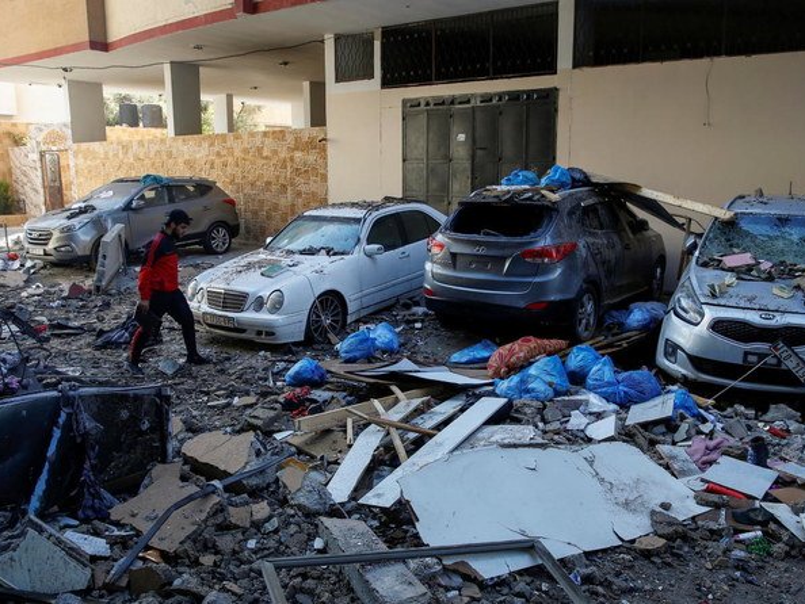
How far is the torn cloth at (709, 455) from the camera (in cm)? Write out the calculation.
Endpoints: (727, 436), (696, 466)
True size ≈ 33.6 cm
Apparent size = √((727 − 696)² + (466 − 436)²) = 43 px
Focal length ≈ 690 px
Depth = focal length × true size / apparent size = 690 × 33.6 / 43 = 539.2 cm
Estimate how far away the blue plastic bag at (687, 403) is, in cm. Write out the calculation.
Endpoints: (675, 390), (705, 421)
True size ≈ 37.2 cm
Apparent size = √((705 − 675)² + (421 − 390)²) = 43 px
Depth = focal length × true size / apparent size = 690 × 37.2 / 43 = 596.9 cm
